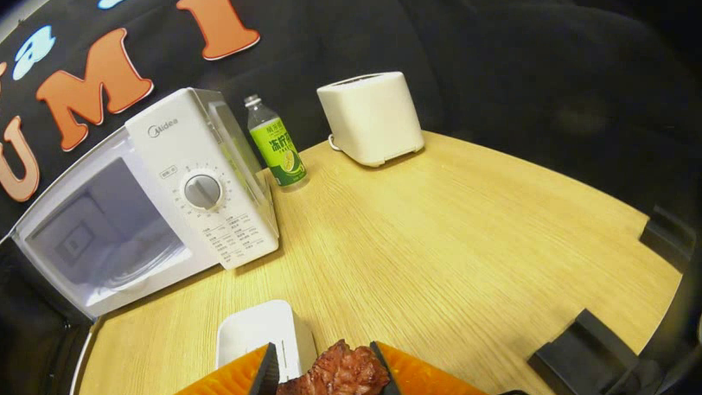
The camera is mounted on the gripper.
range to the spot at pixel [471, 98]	28.5 in
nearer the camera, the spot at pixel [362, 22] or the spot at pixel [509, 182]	The spot at pixel [509, 182]
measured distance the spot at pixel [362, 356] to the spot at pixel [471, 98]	32.9 in
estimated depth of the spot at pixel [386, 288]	9.8 in
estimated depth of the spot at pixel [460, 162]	16.3 in
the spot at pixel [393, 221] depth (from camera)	13.5 in
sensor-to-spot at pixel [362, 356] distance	4.2 in
